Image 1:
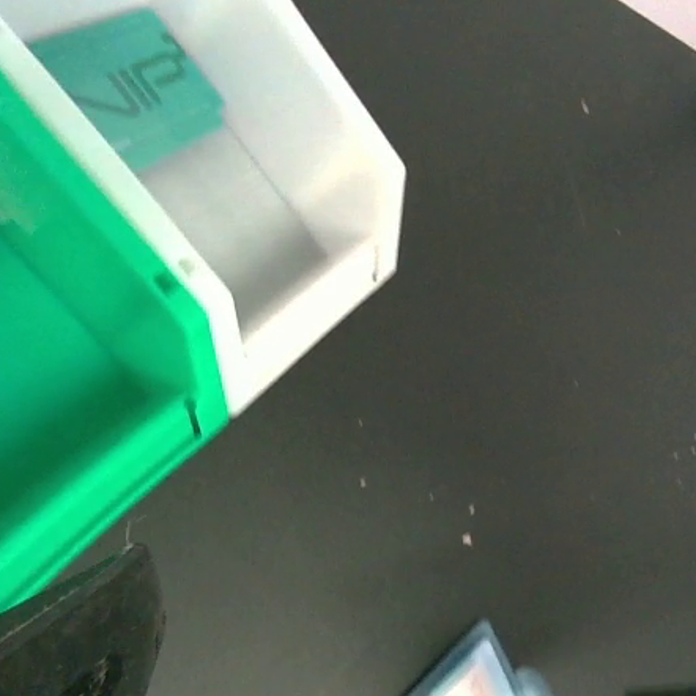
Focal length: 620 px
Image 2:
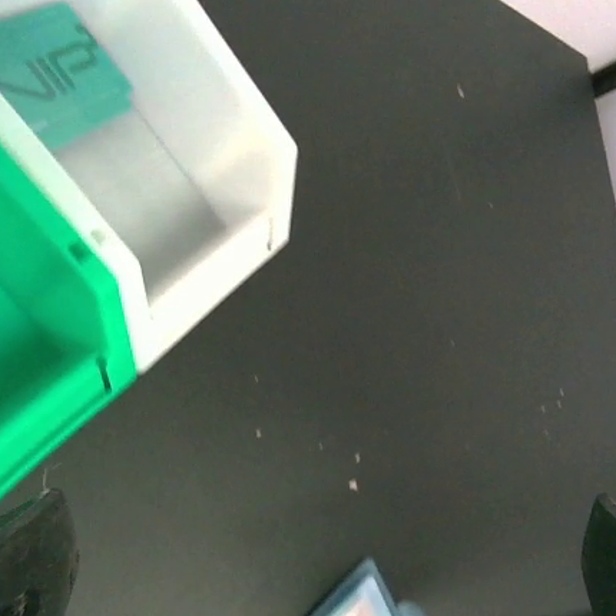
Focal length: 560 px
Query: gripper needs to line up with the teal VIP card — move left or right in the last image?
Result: left
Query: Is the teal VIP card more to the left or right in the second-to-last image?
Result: left
